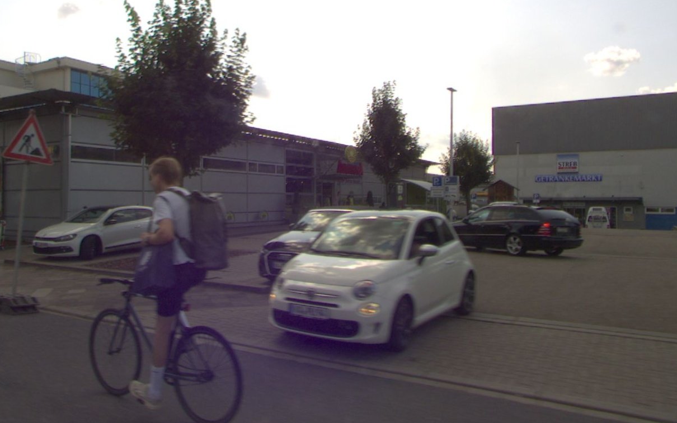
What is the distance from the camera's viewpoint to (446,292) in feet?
23.9

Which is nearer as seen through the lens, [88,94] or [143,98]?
[143,98]

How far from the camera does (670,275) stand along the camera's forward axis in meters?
12.4

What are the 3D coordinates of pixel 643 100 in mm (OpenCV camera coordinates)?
(29260, -10471, 57156)

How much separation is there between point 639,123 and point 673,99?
3.36m

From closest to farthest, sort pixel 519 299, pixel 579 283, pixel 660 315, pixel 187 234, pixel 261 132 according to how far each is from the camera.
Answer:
1. pixel 187 234
2. pixel 660 315
3. pixel 519 299
4. pixel 579 283
5. pixel 261 132

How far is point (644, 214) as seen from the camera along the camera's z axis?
189 ft

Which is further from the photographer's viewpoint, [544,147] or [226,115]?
[544,147]

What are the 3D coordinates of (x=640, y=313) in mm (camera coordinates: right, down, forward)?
(4264, 1391, 8536)

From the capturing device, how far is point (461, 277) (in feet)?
25.6

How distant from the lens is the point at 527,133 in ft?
202

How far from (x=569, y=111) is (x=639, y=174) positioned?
8.67m

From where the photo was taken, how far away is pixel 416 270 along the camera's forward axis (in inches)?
260

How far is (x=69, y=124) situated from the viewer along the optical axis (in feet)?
62.4

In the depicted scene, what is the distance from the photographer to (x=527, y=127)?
61680mm

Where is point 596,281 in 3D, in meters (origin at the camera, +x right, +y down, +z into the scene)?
(4.87, 1.28, 11.28)

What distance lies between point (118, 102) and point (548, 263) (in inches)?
455

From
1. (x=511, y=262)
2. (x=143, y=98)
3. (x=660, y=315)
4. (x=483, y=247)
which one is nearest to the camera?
(x=660, y=315)

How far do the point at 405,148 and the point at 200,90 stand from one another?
622 inches

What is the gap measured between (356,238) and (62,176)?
595 inches

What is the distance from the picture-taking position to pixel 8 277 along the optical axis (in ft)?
35.4

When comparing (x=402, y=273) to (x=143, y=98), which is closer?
(x=402, y=273)

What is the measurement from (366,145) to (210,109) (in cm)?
1574
